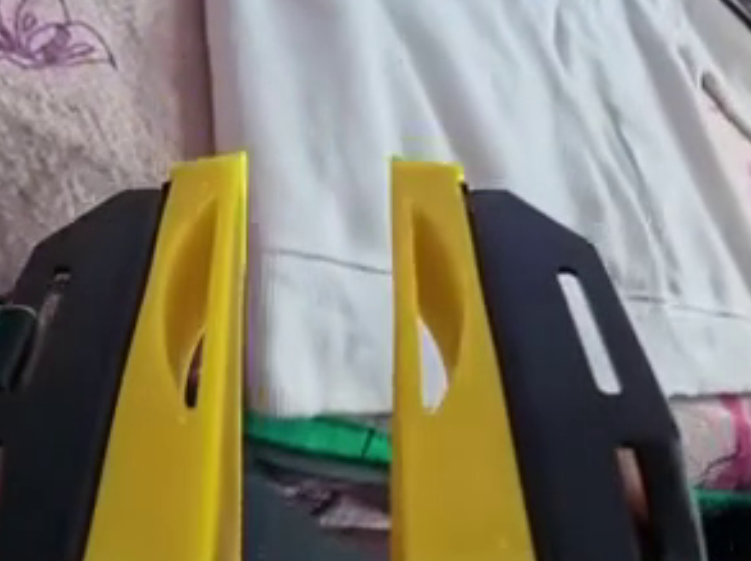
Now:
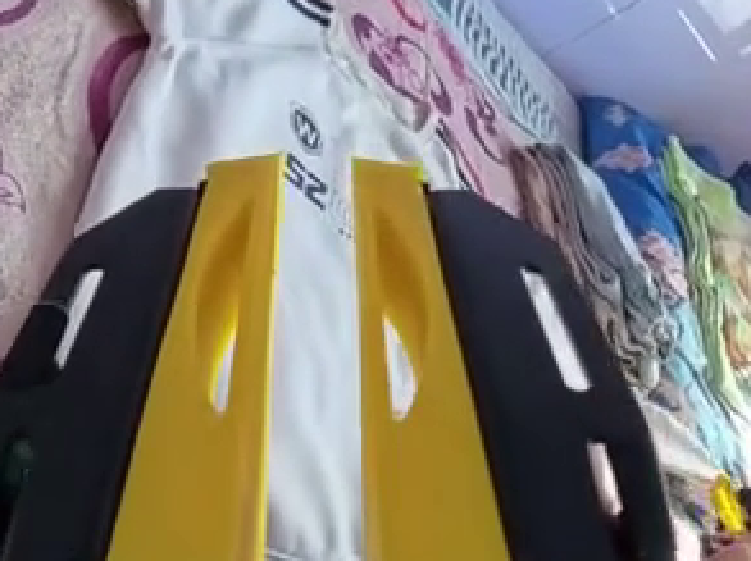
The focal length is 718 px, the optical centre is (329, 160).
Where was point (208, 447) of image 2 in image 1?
moved
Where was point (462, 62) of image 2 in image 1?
out of view
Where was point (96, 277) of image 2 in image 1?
moved
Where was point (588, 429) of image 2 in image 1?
on the gripper
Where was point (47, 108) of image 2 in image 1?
out of view
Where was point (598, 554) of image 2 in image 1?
on the gripper
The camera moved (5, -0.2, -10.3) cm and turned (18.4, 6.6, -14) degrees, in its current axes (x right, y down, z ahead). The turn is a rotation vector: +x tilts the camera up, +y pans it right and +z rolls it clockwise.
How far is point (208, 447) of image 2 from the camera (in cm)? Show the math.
Same point in image 1: it moved, so can't triangulate
Depth ≈ 7.5 cm
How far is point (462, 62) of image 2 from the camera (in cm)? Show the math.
Same point in image 1: out of view, so can't triangulate
Depth ≈ 131.3 cm
